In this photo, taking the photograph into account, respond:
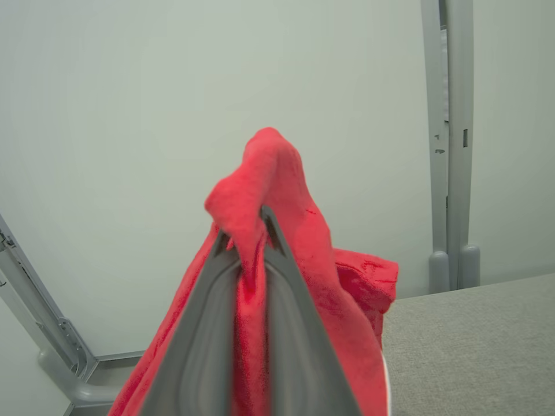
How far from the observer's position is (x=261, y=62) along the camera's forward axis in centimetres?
48.6

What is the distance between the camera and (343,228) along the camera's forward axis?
63.2 centimetres

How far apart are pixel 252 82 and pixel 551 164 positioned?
58.9 centimetres

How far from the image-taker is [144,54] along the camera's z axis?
46.6 cm

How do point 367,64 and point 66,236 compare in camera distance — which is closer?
point 367,64

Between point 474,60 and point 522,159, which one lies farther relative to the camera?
point 522,159

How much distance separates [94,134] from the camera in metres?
0.519

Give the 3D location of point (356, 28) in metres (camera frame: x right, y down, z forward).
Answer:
(0.132, -0.299, 0.474)

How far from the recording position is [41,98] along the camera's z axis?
0.482 metres

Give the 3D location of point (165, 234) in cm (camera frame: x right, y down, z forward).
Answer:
(-25.6, 6.2, 62.2)

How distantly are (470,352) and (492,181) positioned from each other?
1.368ft

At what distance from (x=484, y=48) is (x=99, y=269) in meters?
0.910

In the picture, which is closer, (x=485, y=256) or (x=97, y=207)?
(x=97, y=207)

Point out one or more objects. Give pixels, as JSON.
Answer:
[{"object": "garment", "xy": [270, 190]}]

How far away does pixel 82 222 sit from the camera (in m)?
0.598

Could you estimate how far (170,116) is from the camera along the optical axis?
1.689 feet

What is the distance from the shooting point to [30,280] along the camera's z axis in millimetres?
595

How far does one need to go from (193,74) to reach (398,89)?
36.4 centimetres
